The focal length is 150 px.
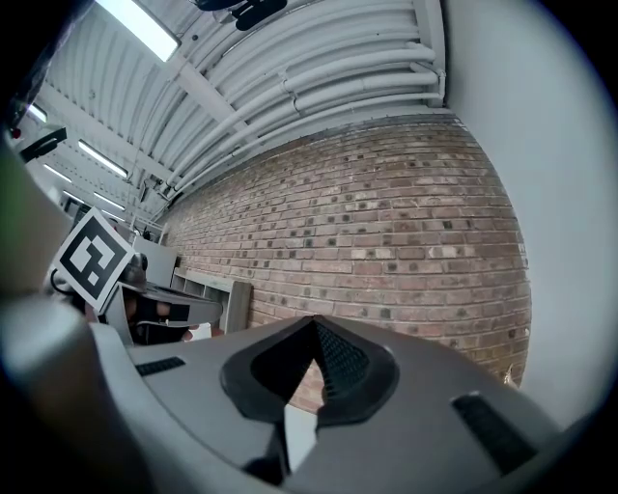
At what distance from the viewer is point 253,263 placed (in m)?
0.824

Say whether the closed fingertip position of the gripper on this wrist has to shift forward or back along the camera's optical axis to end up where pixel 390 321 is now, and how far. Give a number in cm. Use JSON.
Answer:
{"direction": "forward", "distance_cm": 36.7}

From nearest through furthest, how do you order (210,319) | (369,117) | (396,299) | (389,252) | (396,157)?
(210,319), (396,299), (389,252), (396,157), (369,117)

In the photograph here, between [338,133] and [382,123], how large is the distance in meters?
0.332

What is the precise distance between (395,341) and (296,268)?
2.127 feet

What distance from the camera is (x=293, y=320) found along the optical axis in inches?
3.88

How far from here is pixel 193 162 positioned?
4.642 feet

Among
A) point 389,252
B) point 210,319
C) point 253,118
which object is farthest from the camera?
point 253,118

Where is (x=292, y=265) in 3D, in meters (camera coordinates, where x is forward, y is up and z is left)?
(0.715, -0.097, 0.105)

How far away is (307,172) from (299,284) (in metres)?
0.695

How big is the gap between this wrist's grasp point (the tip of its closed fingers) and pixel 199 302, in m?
0.131

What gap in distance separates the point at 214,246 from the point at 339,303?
1.059m

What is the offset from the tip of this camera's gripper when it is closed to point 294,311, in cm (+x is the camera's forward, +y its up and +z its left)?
(52.8, -24.4, 7.7)

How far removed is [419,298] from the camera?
457mm

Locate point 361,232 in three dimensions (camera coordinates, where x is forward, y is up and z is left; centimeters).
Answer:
(62.8, 6.3, -21.3)

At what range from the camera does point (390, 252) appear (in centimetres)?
55.3

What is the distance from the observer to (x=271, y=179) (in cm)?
101.8

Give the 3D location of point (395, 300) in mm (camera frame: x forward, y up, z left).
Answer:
(491, -204, -308)

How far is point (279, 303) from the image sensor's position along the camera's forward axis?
0.678m

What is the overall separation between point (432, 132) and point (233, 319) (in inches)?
61.55

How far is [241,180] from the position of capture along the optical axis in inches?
48.00

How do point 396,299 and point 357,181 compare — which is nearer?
point 396,299

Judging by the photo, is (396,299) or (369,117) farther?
(369,117)

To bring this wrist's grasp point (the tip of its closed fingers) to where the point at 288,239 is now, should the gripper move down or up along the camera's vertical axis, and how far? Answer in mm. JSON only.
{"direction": "up", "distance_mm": 88}

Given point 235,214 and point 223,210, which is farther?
point 223,210

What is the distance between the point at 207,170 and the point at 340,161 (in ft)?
5.166

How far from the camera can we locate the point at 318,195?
0.791 m
